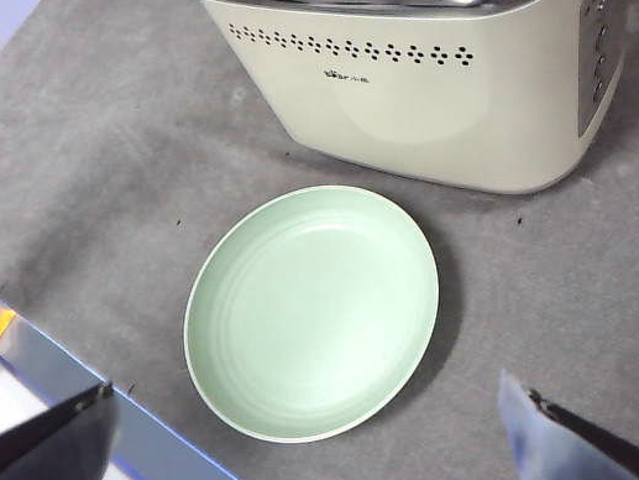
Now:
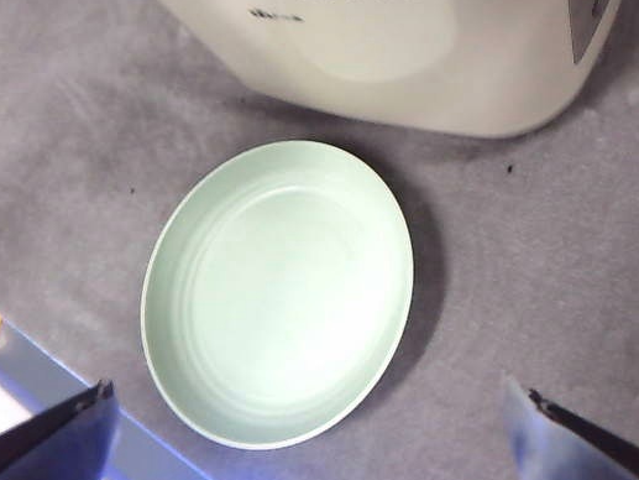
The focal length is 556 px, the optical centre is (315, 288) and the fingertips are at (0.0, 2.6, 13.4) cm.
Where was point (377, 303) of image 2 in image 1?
[402, 324]
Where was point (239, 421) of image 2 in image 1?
[269, 420]
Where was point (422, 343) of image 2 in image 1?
[440, 359]
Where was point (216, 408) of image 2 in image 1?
[249, 409]
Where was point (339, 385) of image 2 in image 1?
[364, 392]
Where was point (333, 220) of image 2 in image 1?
[365, 253]
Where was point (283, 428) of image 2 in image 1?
[311, 427]
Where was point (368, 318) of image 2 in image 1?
[393, 336]
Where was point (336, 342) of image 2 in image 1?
[363, 356]
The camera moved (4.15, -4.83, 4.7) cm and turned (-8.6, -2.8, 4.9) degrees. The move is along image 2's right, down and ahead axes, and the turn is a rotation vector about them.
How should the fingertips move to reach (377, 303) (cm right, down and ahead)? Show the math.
Match in image 1: (402, 324)
Lens distortion: small
With the camera's turn undone = (402, 324) rotated by (8.6, 2.8, -4.9) degrees = (430, 232)
Parallax in y = 232 − 303 = -71 px
Pixels from centre = 232 − 288 = -56 px
Depth = (focal length × move down − pixels from centre × move ahead) / parallax = (556 × (-4.83) − (-56) × 4.7) / (-71) = (-2685.48 − (-263.2)) / (-71) = -2422.28 / (-71) = 34.1 cm
Right of the camera = (x − centre x) × depth / focal length = (377 − 315) × 34.1 / 556 = 3.8 cm
Down from the camera = (y − centre y) × depth / focal length = (303 − 288) × 34.1 / 556 = 0.9 cm
From the fingertips = (right, down, depth) − fingertips = (3.8, 0.9, 34.1) − (0.0, 2.6, 13.4) = (3.8, -1.7, 20.7) cm
Between the fingers? no
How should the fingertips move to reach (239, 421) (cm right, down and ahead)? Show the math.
Match in image 1: (269, 420)
Lens distortion: small
With the camera's turn undone = (269, 420) rotated by (8.6, 2.8, -4.9) degrees = (305, 336)
Parallax in y = 336 − 421 = -85 px
Pixels from centre = 336 − 288 = 48 px
Depth = (focal length × move down − pixels from centre × move ahead) / parallax = (556 × (-4.83) − 48 × 4.7) / (-85) = (-2685.48 − 225.6) / (-85) = -2911.08 / (-85) = 34.2 cm
Right of the camera = (x − centre x) × depth / focal length = (239 − 315) × 34.2 / 556 = -4.7 cm
Down from the camera = (y − centre y) × depth / focal length = (421 − 288) × 34.2 / 556 = 8.2 cm
From the fingertips = (right, down, depth) − fingertips = (-4.7, 8.2, 34.2) − (0.0, 2.6, 13.4) = (-4.7, 5.6, 20.8) cm
Between the fingers? no
